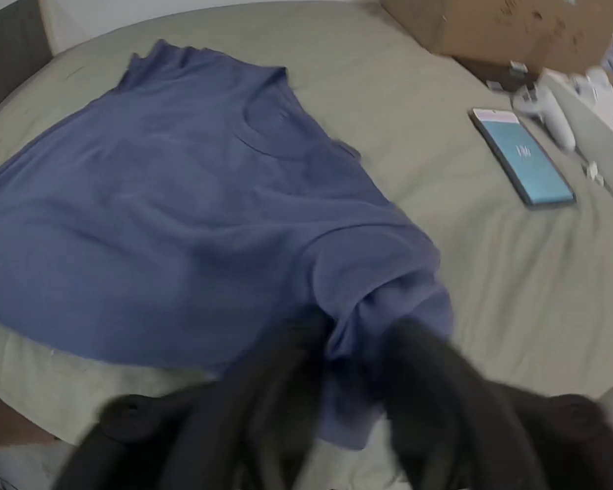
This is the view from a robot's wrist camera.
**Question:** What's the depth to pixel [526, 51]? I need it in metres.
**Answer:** Depth: 0.380 metres.

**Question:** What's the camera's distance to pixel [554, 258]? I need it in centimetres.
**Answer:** 18.3 centimetres.

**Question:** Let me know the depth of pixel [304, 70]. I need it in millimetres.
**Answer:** 360 millimetres from the camera.

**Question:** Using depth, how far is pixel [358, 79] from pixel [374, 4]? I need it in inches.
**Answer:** It's about 29.9 inches.

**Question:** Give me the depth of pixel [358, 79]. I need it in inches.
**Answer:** It's 13.5 inches away.

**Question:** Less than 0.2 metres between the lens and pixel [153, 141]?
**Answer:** no

